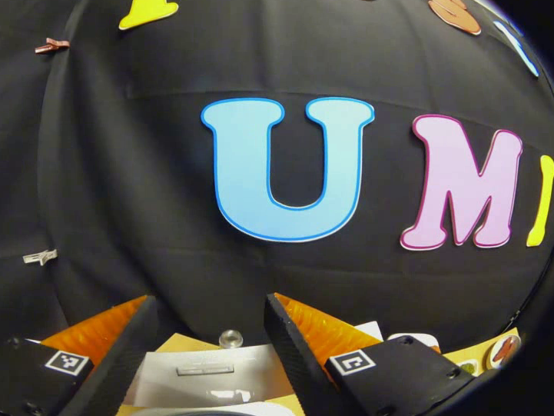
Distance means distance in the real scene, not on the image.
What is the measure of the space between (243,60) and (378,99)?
26.8 cm

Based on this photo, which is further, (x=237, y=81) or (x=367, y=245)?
(x=367, y=245)

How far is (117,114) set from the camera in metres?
0.42

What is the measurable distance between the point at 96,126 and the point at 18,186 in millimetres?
307

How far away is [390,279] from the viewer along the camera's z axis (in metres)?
0.47

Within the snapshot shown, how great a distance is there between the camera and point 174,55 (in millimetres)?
388

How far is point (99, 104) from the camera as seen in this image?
417 millimetres

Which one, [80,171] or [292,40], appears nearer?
[292,40]

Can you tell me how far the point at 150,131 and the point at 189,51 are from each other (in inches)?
8.42

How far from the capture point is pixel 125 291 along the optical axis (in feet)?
1.76

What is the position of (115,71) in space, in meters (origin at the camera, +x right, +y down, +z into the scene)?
(-0.352, -0.368, 0.397)

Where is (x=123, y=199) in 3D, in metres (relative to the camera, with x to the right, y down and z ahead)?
(-0.341, -0.019, 0.472)

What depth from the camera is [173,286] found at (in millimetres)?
516

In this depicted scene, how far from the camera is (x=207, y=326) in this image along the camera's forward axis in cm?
53.9

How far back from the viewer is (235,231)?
47.2 centimetres

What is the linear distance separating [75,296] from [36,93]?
2.410 feet

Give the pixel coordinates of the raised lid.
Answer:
(206, 380)
